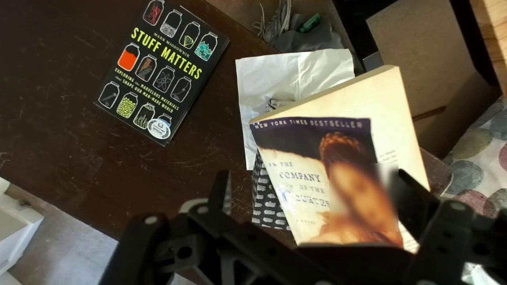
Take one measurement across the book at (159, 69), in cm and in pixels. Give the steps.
True span ≈ 22.4 cm
Edge pixels: (127, 123), (193, 14)
Apparent span = √((193 − 127)² + (123 − 14)²) = 127 px
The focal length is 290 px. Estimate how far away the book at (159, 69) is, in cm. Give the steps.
Distance = focal length × true span ÷ apparent span = 290 × 22.4 ÷ 127 = 51.1 cm
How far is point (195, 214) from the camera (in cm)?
11.2
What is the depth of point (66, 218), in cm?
156.3
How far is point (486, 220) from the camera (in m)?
0.116
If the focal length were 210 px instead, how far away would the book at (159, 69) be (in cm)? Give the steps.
Distance = focal length × true span ÷ apparent span = 210 × 22.4 ÷ 127 = 37.0 cm
